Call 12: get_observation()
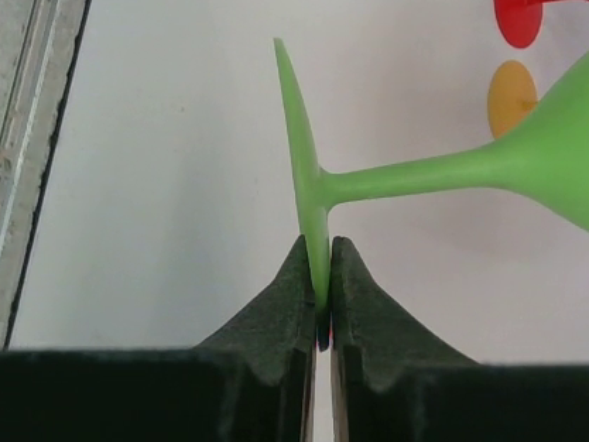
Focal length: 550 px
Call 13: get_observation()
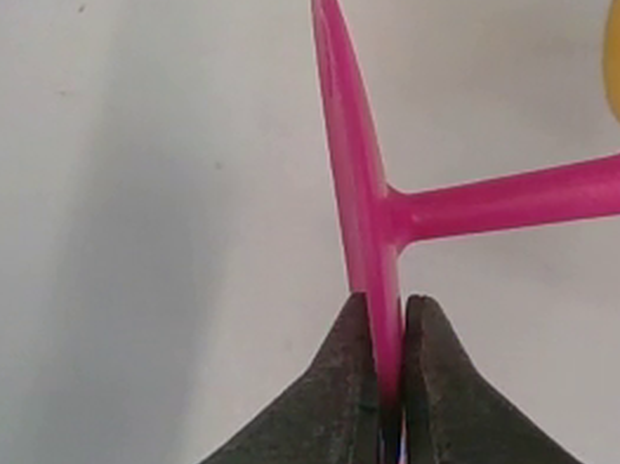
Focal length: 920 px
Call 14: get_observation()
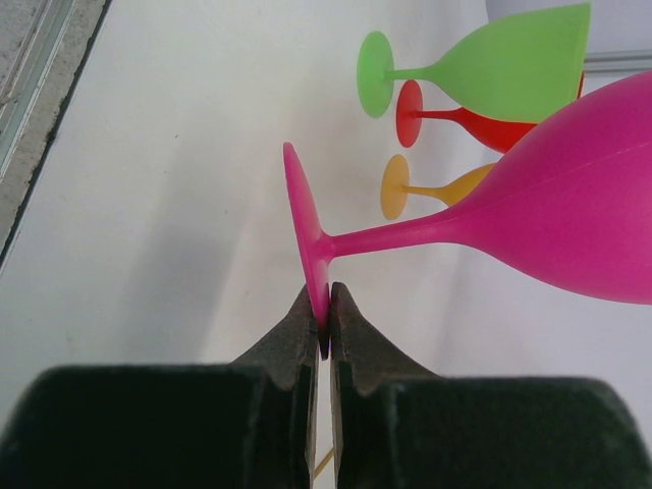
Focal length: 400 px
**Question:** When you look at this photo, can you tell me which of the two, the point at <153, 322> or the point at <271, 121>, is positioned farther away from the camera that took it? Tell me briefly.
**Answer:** It would be the point at <271, 121>.

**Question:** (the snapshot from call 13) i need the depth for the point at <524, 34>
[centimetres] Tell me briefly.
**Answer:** Close to 34.4 centimetres.

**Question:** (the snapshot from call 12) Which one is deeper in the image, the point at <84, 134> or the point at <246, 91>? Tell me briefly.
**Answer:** Looks like the point at <246, 91>.

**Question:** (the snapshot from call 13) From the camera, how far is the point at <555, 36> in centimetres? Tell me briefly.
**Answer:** 36.2 centimetres.

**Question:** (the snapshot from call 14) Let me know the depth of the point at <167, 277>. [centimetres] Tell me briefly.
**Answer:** It's 21.8 centimetres away.

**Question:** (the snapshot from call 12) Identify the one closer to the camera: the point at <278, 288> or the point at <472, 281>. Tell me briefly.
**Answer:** The point at <278, 288>, by the look of it.

